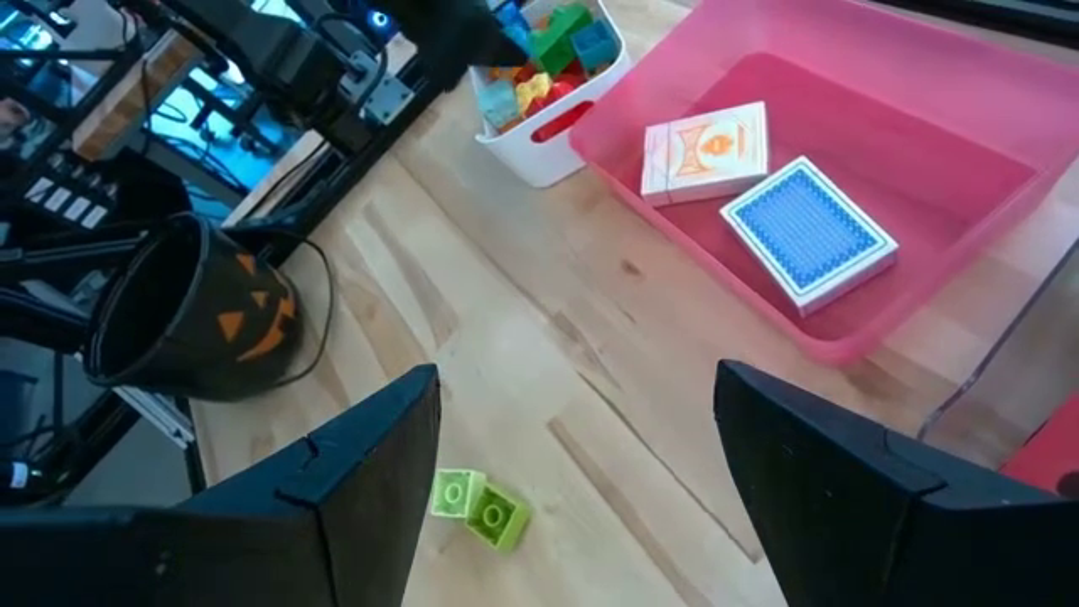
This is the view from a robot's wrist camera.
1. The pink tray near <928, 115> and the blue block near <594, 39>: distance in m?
0.262
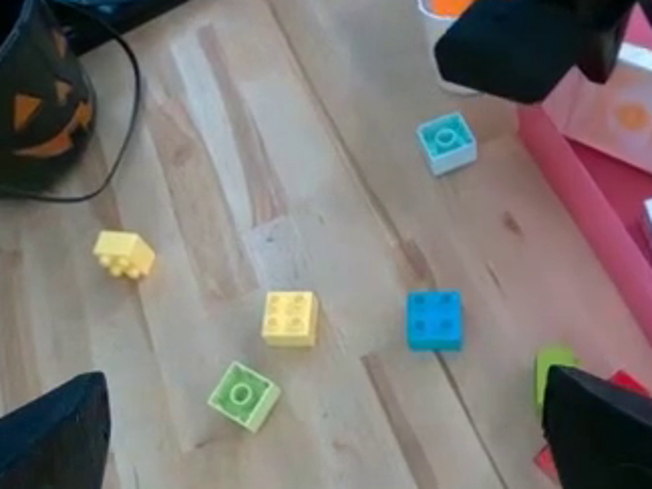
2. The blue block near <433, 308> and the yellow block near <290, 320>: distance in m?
0.091
